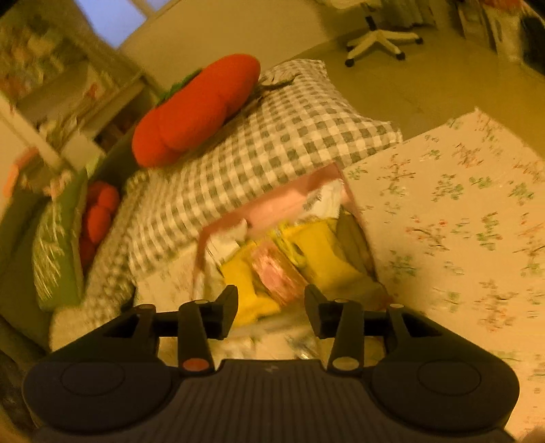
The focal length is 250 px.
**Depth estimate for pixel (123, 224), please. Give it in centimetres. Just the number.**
60.5

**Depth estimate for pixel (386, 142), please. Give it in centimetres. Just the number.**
35.6

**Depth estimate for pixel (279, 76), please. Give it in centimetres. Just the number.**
53.0

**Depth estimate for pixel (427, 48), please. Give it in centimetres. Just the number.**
104.1

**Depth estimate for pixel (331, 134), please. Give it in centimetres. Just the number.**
36.5

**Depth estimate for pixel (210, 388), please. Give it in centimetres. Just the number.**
4.7

